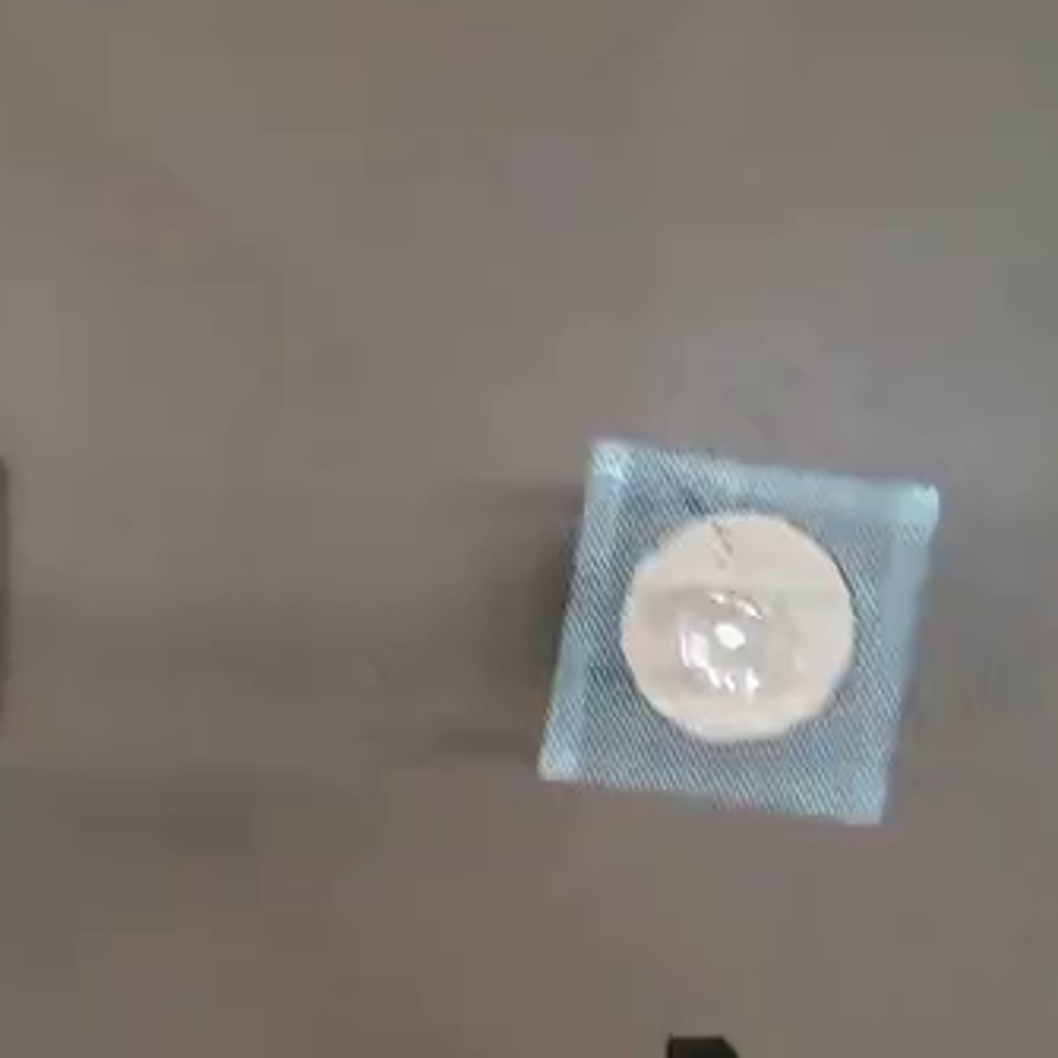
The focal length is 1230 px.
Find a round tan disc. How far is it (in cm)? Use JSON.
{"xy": [737, 617], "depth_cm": 44.3}
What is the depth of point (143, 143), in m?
0.585
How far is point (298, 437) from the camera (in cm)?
58.7
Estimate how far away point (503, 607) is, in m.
0.581
